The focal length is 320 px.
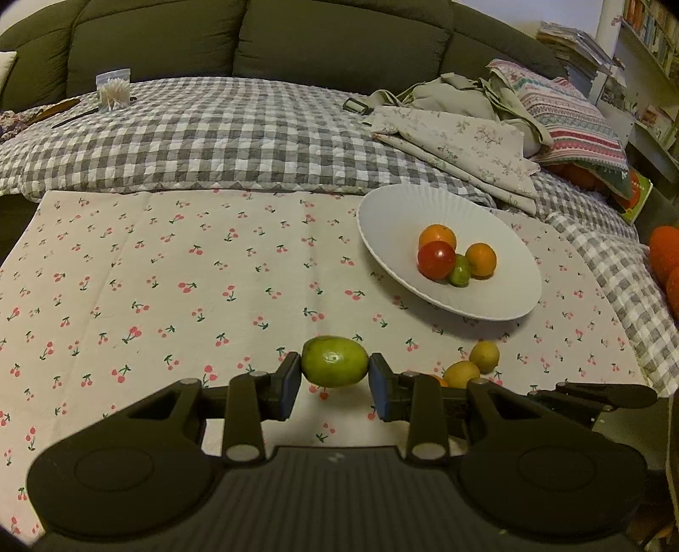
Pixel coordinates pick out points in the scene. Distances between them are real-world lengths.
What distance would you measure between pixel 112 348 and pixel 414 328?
0.258 metres

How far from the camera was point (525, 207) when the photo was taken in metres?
0.442

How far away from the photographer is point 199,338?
0.752 feet

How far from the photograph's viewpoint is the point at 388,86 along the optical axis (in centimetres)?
73.0

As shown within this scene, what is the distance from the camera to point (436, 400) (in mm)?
84

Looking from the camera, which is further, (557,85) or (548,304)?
(557,85)

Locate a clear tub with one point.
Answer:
(113, 89)

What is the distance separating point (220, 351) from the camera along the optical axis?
0.224 meters

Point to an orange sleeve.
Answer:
(666, 259)

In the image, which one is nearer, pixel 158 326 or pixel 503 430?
pixel 503 430

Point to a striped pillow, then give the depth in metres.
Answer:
(569,115), 0.501 metres

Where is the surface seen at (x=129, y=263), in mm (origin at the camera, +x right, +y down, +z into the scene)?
(-205, -22, 267)

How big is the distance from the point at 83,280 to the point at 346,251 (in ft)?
0.911

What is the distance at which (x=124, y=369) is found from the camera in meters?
0.195

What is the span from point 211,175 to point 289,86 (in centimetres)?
46.2

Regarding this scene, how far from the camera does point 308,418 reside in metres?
0.200

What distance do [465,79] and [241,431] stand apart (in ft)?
2.949

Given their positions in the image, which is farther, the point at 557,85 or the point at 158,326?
the point at 557,85

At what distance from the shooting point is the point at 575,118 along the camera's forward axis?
498 mm

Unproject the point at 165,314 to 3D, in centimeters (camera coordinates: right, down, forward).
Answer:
(-14.2, 2.4, 23.7)

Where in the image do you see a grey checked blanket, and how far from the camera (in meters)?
(221, 136), 0.367 meters
